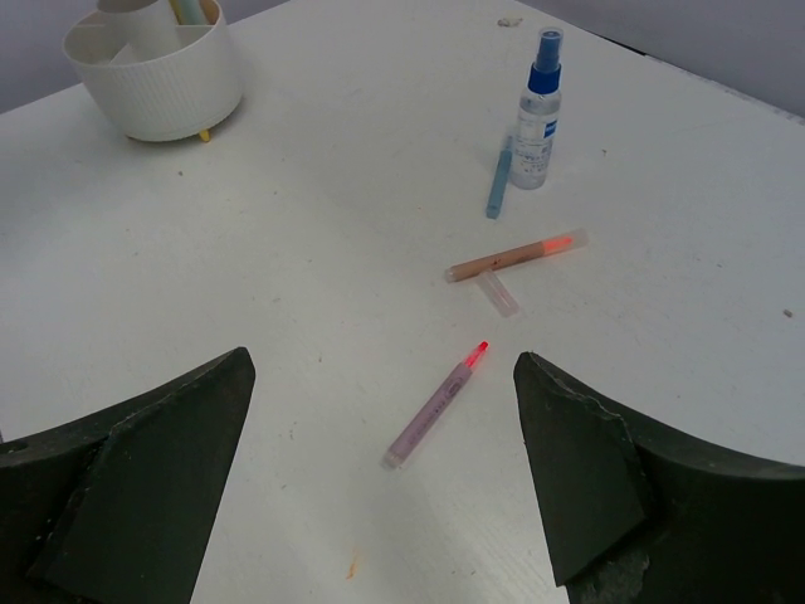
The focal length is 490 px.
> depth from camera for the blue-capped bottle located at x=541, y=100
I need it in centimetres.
It's about 37.1 centimetres away.
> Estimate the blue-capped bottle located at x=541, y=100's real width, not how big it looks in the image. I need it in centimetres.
2.9 centimetres wide.
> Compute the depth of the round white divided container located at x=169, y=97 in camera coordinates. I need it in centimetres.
Somewhere near 45.3 centimetres.
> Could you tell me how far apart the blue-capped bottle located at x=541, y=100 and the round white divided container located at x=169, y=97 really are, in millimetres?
Roughly 335 millimetres in a straight line.
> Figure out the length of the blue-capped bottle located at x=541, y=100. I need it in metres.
I'd say 0.127 metres.
